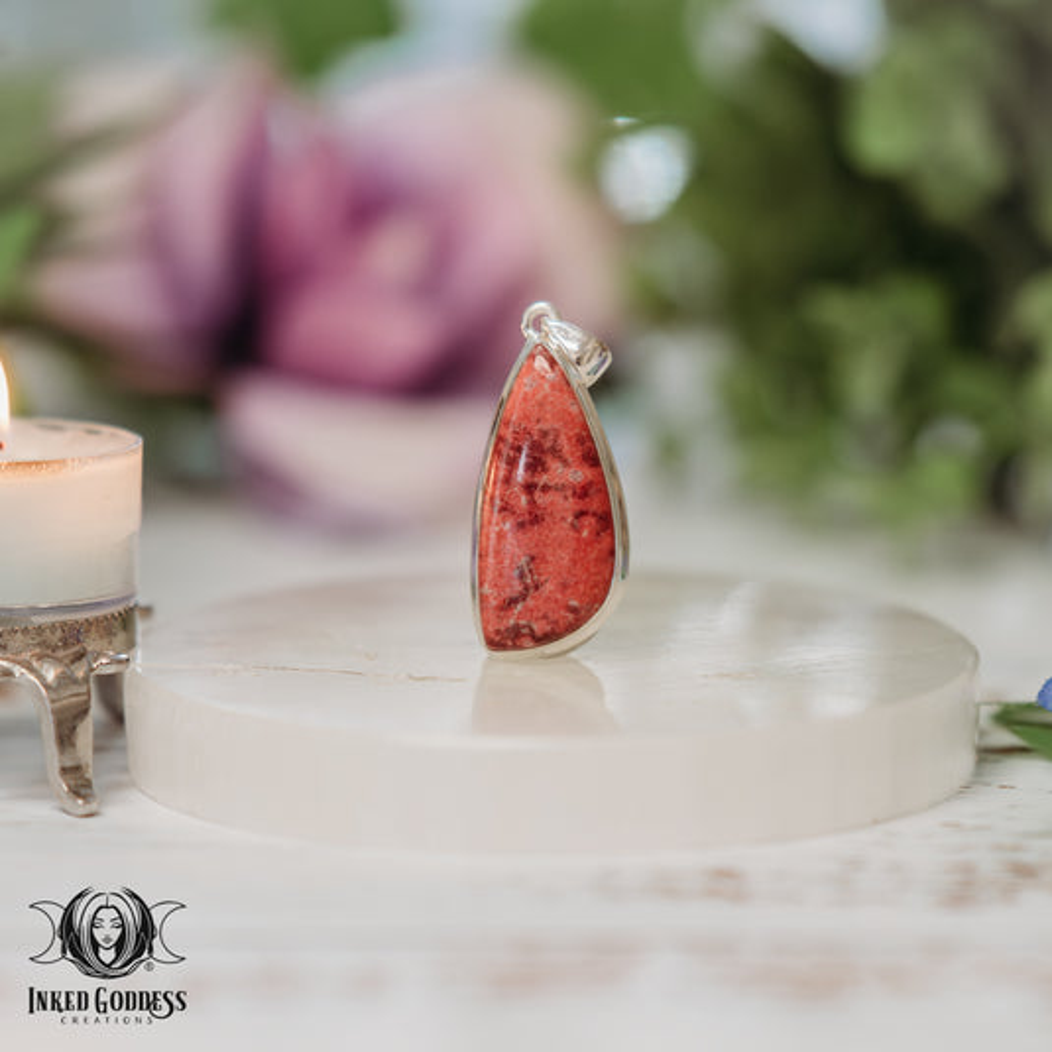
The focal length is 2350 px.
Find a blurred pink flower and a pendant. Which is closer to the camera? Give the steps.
Blurred pink flower: at (339, 272), depth ≈ 41.6 cm
Pendant: at (547, 500), depth ≈ 28.0 cm
Depths: 28.0 < 41.6
Closer to the camera: pendant
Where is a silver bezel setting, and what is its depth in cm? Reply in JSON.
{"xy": [618, 512], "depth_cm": 28.1}
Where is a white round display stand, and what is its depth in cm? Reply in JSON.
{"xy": [553, 728], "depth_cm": 25.8}
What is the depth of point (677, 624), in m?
0.29
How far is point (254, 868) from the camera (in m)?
0.26
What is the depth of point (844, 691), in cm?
26.8
